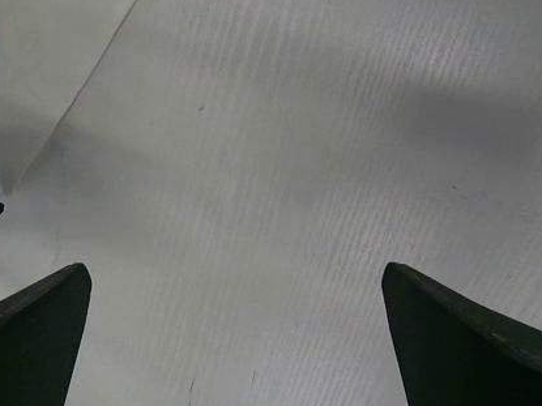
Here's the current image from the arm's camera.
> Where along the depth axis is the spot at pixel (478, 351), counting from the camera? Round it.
approx. 9 cm
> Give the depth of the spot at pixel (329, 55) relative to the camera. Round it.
approx. 23 cm
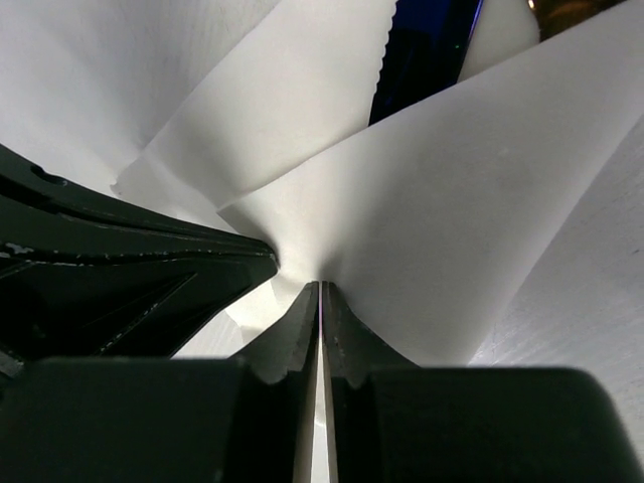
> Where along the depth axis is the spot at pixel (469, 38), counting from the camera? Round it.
approx. 9 cm
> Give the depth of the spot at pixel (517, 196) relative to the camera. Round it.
approx. 10 cm
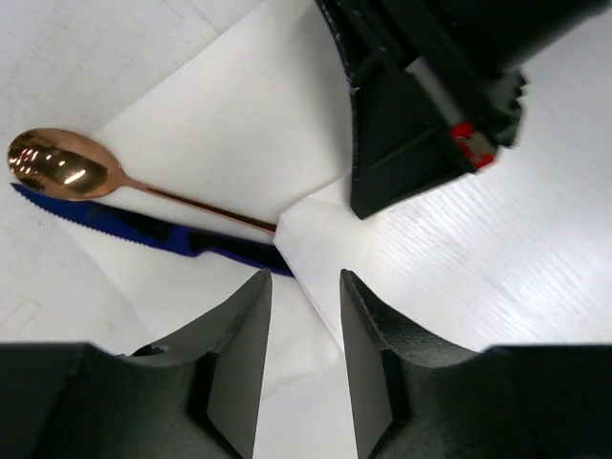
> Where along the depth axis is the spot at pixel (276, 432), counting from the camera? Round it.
approx. 28 cm
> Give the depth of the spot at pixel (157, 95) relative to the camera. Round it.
approx. 20 cm
